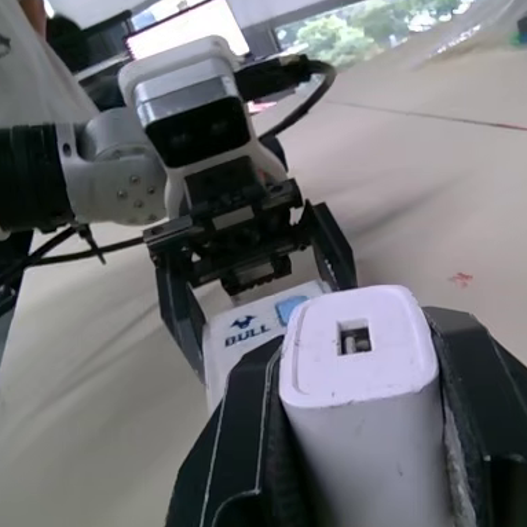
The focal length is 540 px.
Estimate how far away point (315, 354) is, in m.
0.080
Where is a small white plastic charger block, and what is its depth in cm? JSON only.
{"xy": [358, 392], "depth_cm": 7.1}
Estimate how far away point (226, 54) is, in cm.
23.0
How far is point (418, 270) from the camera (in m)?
0.281
